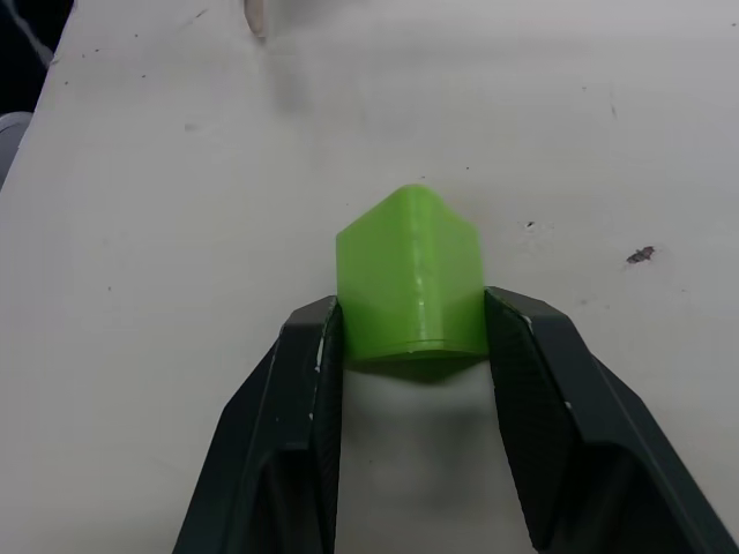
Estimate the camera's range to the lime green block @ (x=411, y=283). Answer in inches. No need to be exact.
3

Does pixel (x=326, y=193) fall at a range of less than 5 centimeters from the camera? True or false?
false

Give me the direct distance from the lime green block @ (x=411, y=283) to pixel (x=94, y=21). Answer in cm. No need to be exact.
16

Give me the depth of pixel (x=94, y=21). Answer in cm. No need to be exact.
16

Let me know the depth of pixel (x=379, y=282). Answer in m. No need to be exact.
0.08

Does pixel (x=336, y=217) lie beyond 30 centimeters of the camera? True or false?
false

